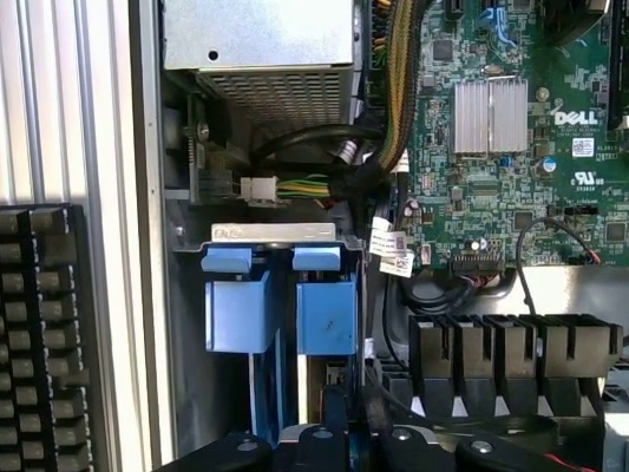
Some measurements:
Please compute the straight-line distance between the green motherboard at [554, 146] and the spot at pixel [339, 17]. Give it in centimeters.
20.1
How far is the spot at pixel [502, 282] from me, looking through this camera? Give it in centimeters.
30.8
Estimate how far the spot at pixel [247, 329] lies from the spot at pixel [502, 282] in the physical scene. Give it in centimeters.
20.5
